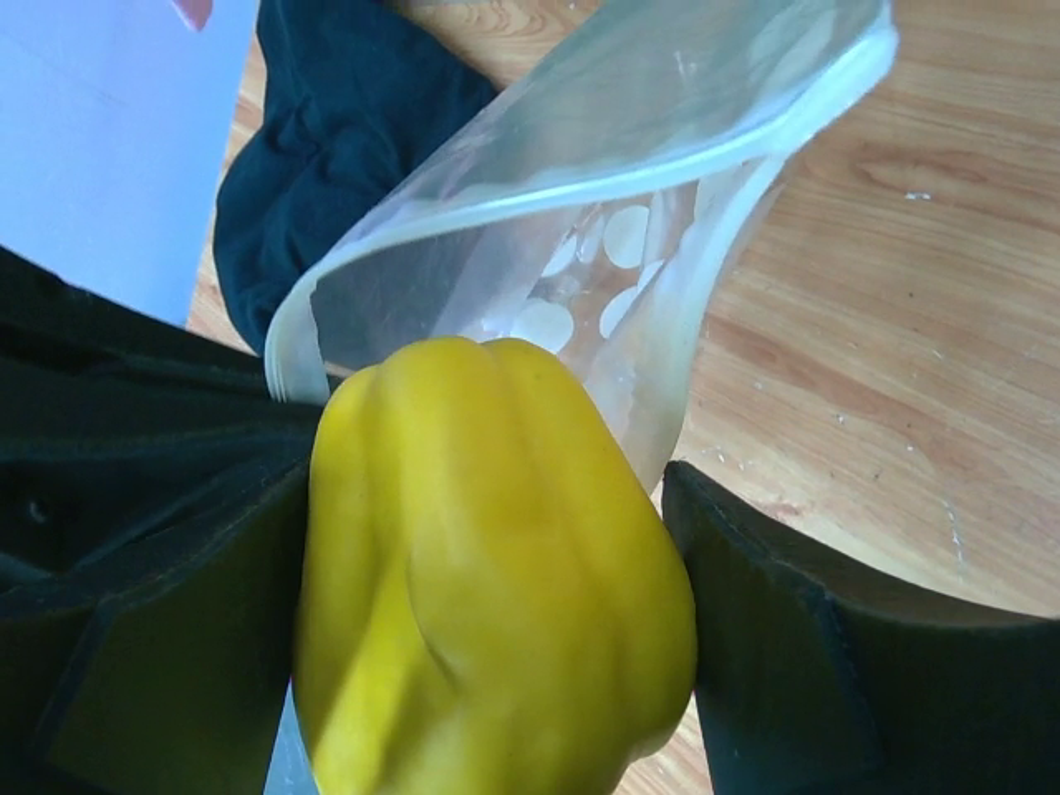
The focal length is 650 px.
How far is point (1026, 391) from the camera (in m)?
0.25
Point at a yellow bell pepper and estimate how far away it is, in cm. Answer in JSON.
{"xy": [494, 645], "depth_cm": 9.2}
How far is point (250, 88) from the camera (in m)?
0.59
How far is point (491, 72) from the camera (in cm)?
41.0
